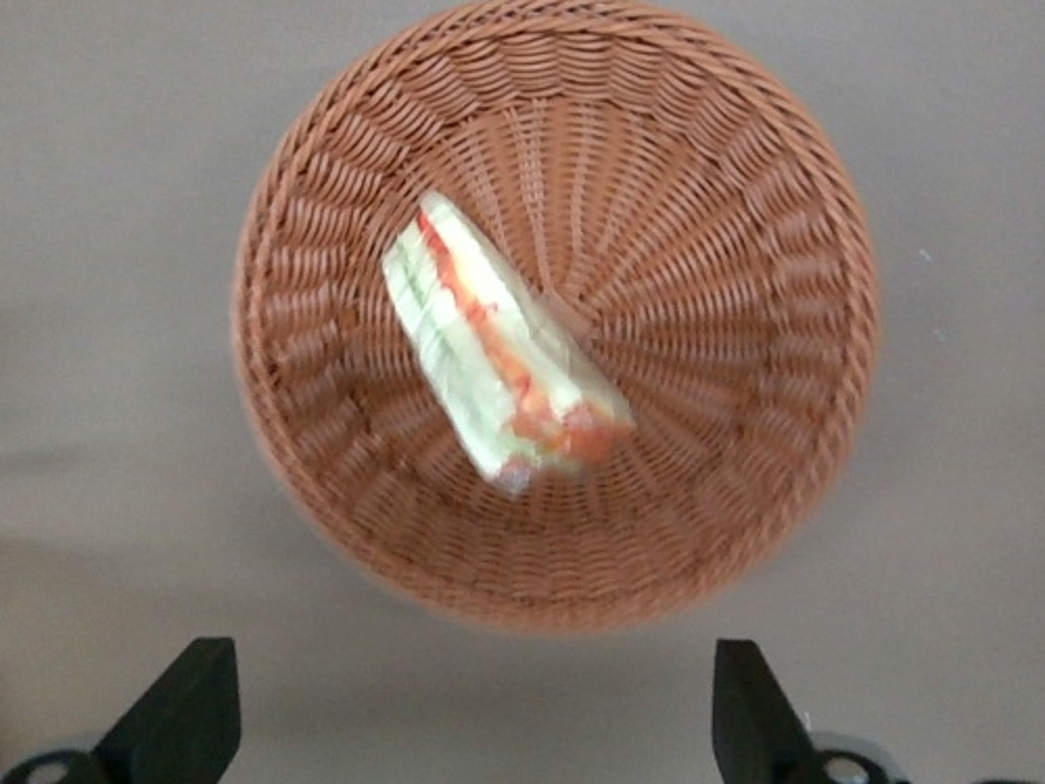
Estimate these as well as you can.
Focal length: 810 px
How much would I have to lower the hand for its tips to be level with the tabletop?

The tips are 27.2 centimeters up.

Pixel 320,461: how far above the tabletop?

It's 4.3 centimeters up.

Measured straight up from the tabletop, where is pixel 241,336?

Its height is 5.4 centimeters.

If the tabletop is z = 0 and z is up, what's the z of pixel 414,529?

Its height is 3.3 centimeters.

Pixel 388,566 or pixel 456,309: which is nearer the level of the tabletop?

It's pixel 388,566.

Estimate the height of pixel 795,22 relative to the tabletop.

It's 0.0 centimeters up.

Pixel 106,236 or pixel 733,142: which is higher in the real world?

It's pixel 733,142.

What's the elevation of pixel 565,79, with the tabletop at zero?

It's 1.9 centimeters up.

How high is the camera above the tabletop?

It's 41.8 centimeters up.

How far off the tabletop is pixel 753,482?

It's 3.8 centimeters up.

